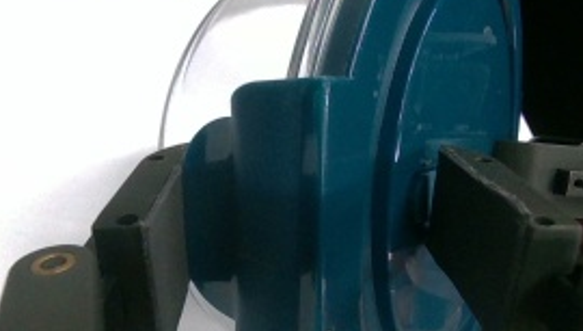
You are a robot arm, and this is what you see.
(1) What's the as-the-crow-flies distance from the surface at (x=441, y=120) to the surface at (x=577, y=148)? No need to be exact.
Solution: Roughly 0.05 metres.
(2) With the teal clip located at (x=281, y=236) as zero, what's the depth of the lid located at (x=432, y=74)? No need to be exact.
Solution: 0.04 metres behind.
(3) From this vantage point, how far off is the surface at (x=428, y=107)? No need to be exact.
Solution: I'd estimate 0.12 metres.
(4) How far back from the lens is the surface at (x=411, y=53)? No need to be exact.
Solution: Looks like 0.10 metres.
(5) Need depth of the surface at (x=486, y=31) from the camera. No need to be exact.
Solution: Depth: 0.16 metres.
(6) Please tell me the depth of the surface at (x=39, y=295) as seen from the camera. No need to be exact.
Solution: The depth is 0.06 metres.
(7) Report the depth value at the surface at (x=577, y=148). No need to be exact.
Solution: The depth is 0.15 metres.
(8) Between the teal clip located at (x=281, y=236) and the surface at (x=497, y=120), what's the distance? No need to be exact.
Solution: Estimated: 0.13 metres.
